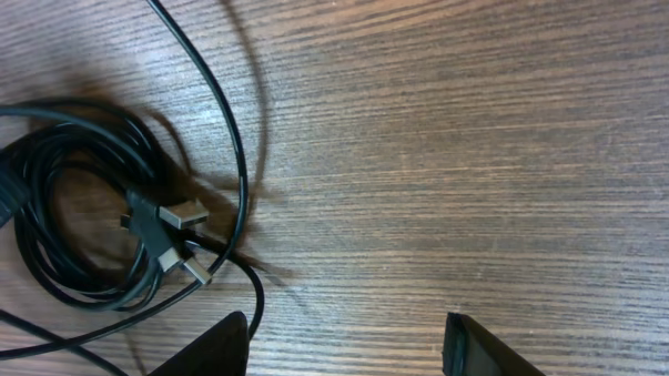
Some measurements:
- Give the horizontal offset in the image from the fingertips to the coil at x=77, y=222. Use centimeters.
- left 14.6 centimeters
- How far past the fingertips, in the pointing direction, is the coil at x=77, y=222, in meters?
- 0.094 meters
